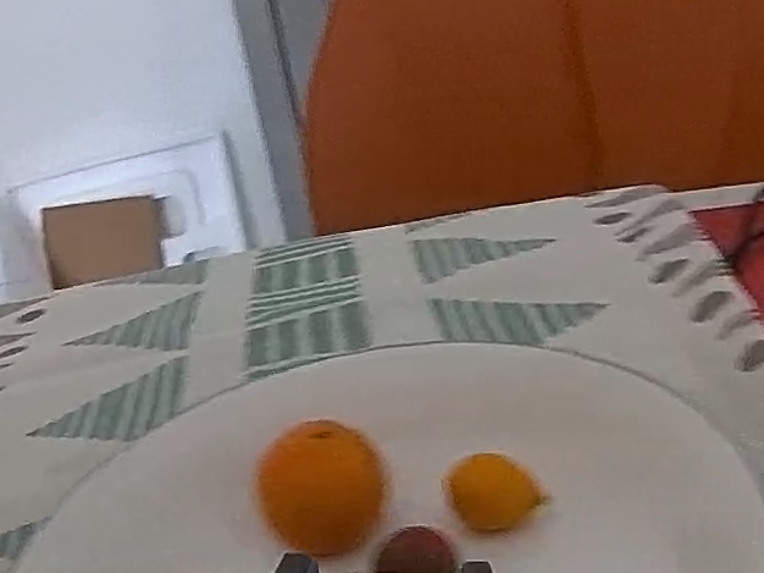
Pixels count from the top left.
Splitting the photo down the middle, which half would be wrong to throw away if the part of the white plate seen at x=654, y=532 is needed, right or left?
right
Which way would a fan aimed from the small orange seen at x=321, y=477 at the yellow fruit seen at x=491, y=492 push the air, right or left as seen by the camera?
right
Sweeping the yellow fruit seen at x=491, y=492 farther from the small orange seen at x=321, y=477: fingers go on which side of the yellow fruit seen at x=491, y=492, right or left, in the camera view?
left
